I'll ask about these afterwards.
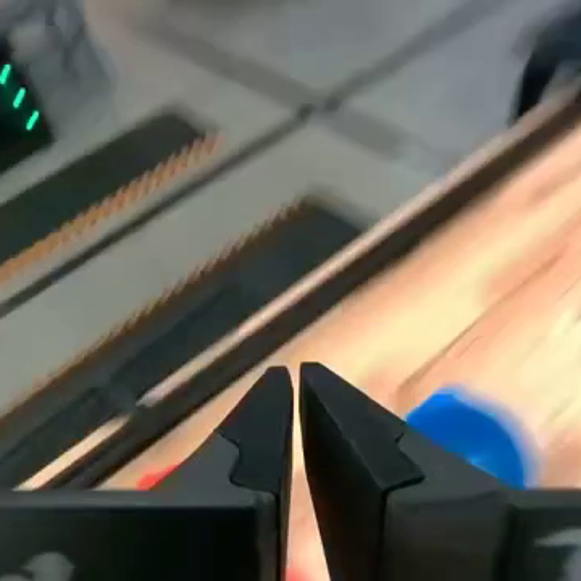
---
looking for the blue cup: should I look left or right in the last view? right
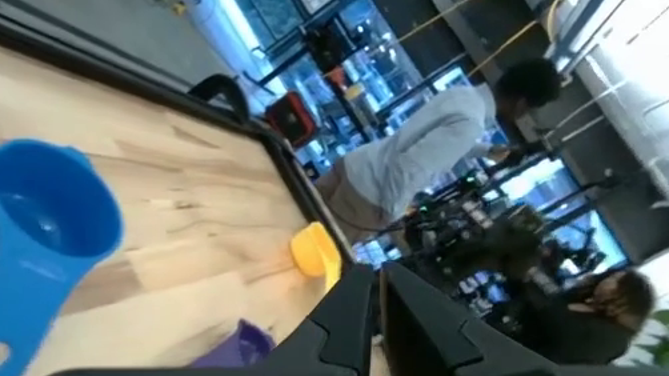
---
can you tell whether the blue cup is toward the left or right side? left
